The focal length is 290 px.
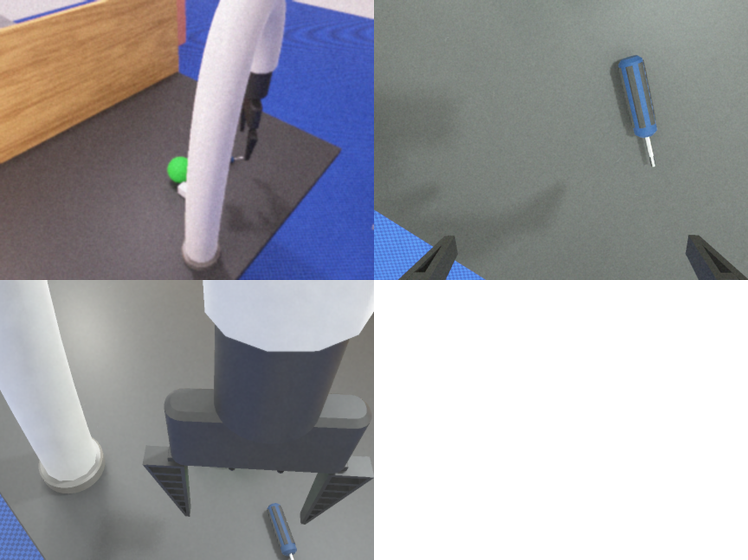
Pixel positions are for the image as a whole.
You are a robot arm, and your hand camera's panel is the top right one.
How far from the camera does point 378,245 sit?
1345mm

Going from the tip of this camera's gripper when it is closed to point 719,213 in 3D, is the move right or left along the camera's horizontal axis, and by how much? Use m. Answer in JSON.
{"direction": "right", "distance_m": 0.149}

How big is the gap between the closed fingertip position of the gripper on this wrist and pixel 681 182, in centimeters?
17.6

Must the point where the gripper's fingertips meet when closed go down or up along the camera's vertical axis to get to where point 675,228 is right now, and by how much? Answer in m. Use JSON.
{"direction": "down", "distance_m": 0.040}

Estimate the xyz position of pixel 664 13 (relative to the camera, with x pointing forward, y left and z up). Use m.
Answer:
(0.222, -0.079, 0.096)

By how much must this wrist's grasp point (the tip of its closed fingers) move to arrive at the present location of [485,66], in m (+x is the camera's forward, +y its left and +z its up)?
(0.103, 0.064, 0.106)

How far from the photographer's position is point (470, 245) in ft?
0.95

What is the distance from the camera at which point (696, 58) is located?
233 millimetres

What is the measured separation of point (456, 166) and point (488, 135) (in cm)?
4.3

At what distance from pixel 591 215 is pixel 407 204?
175 mm

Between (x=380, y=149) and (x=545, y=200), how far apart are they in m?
0.15

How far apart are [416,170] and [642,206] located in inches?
8.31

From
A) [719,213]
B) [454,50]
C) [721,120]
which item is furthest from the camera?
[719,213]

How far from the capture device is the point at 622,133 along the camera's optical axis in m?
0.25

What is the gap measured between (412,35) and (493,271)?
0.23m

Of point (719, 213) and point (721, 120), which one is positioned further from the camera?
point (719, 213)

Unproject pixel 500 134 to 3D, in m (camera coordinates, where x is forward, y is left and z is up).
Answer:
(0.253, 0.052, 0.005)

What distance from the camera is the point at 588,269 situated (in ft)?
0.99

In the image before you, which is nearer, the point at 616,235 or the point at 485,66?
the point at 485,66

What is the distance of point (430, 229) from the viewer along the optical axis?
0.933 feet

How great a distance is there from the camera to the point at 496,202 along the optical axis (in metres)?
0.28

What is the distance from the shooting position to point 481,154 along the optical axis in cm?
25.9

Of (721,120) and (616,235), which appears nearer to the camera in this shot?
(721,120)

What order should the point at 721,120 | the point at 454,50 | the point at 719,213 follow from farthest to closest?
the point at 719,213 > the point at 721,120 > the point at 454,50

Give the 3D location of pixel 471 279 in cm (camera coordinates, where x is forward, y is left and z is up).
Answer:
(141.6, 43.1, -67.9)

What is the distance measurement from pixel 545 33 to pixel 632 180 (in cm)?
15.0

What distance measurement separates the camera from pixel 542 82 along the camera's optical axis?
239 mm
